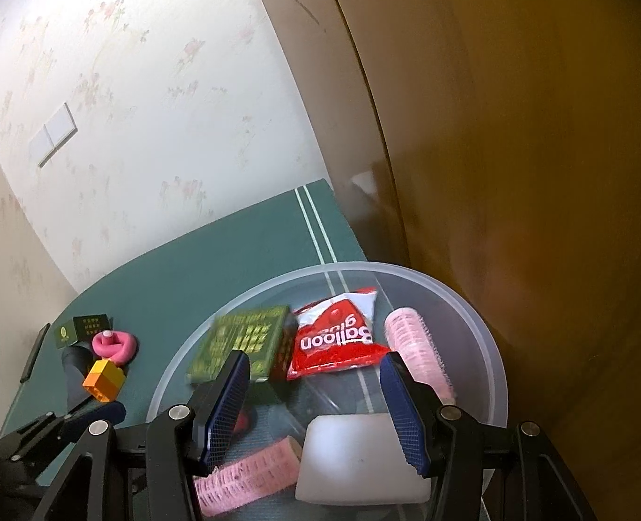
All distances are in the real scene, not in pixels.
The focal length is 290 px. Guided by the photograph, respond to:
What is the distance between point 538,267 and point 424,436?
2.84 inches

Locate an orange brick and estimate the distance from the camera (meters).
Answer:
[104,380], 0.220 meters

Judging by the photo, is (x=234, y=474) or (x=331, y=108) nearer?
(x=234, y=474)

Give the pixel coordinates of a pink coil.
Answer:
[115, 345]

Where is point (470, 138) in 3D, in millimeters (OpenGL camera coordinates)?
(61, 50, -99)

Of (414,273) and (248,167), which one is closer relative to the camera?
(414,273)

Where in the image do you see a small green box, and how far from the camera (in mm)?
(78,333), 251 mm

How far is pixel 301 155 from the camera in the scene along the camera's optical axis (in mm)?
602

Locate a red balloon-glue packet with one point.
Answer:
[335, 338]

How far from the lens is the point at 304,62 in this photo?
0.332 metres

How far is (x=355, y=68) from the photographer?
180 millimetres

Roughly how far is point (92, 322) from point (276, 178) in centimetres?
47.0

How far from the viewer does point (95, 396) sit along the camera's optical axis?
0.220m

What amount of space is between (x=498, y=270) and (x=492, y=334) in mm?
45

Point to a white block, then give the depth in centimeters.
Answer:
[359, 460], 10.5 centimeters

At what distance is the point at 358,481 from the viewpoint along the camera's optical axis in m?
0.097

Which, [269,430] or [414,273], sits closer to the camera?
[269,430]

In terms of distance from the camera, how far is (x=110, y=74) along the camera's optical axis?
40.3 centimetres

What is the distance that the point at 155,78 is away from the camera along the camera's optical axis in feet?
1.456

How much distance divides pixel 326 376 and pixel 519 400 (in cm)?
12.5

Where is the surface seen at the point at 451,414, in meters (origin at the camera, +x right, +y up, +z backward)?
(0.039, -0.044, -0.070)

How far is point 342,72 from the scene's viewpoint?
8.38 inches

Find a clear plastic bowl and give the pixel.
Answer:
[476,319]
